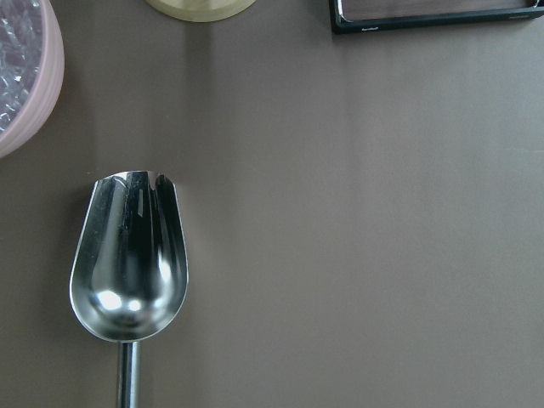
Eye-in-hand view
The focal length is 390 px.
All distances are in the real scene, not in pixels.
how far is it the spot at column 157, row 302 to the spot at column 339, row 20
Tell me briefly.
Around 30.5 centimeters.

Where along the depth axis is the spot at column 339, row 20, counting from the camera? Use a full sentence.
The camera is 36.6 centimeters from the spot at column 339, row 20.

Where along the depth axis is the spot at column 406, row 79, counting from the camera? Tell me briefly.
Depth: 38.0 centimeters.

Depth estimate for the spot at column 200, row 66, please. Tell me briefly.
37.0 centimeters or so.

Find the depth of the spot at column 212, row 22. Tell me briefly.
Maybe 37.1 centimeters.

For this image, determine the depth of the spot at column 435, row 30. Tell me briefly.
Approximately 38.2 centimeters.

